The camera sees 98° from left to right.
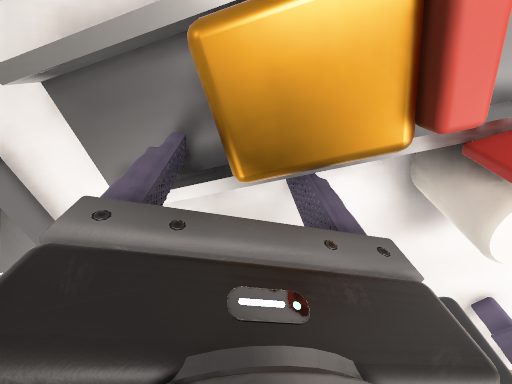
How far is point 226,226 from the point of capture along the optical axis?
0.235 feet

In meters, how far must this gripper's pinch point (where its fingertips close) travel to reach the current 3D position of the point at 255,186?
0.040

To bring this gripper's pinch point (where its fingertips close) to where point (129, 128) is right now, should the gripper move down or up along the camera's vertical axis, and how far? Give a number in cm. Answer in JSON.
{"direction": "up", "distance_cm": 2.1}

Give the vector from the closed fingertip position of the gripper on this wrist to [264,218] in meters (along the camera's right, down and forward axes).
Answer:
(0.022, 0.055, 0.049)

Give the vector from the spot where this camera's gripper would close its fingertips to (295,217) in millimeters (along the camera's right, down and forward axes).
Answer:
(54, 53, 45)

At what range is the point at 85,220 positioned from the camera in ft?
0.198

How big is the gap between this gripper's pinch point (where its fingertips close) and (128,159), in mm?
91

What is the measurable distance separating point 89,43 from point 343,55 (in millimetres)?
132

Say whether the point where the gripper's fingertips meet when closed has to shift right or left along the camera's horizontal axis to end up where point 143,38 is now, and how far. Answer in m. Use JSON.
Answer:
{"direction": "left", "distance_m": 0.050}

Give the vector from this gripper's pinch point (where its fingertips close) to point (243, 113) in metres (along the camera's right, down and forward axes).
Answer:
(0.008, -0.007, -0.085)

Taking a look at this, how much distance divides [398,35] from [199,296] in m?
0.107

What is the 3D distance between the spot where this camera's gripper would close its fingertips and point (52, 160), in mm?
184

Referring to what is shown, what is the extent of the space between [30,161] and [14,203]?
0.045m

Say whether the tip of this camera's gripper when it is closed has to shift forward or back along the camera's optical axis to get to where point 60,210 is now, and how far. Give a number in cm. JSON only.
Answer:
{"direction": "forward", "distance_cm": 6.1}

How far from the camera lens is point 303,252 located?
0.229 feet

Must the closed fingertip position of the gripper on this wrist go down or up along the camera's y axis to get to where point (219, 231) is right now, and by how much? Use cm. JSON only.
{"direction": "down", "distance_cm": 3.9}

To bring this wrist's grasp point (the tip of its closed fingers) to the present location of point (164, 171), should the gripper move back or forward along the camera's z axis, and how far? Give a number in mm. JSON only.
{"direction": "back", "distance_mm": 66}

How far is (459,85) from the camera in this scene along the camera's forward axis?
77mm

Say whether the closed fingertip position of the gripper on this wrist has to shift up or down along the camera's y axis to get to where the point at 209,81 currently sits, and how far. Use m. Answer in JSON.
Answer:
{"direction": "up", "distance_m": 0.019}

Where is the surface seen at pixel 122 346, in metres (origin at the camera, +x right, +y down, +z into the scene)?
(-0.023, 0.026, 0.038)
